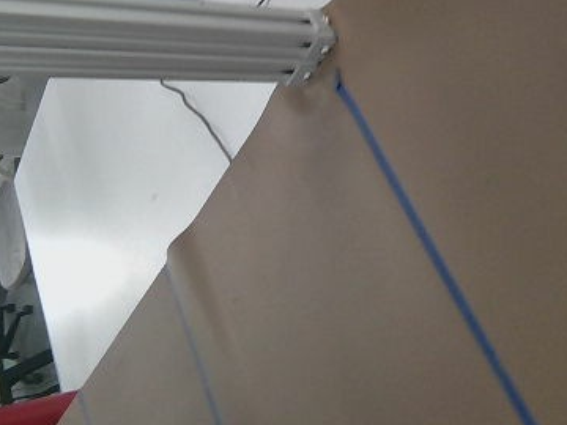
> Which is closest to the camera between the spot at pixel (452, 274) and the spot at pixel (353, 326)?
Checking the spot at pixel (452, 274) against the spot at pixel (353, 326), the one with less depth is the spot at pixel (452, 274).
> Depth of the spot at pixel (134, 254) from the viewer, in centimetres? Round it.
From the viewpoint of this photo, the spot at pixel (134, 254) is 126 cm away.
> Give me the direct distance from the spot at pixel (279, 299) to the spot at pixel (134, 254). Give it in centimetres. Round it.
The spot at pixel (279, 299) and the spot at pixel (134, 254) sit about 59 cm from each other.
